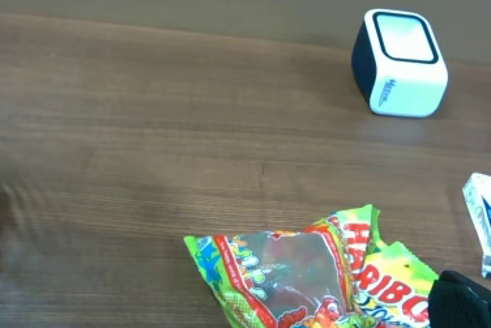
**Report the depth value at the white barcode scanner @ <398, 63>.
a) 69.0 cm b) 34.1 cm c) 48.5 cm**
c

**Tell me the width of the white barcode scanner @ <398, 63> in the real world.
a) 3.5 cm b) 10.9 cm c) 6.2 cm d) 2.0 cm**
b

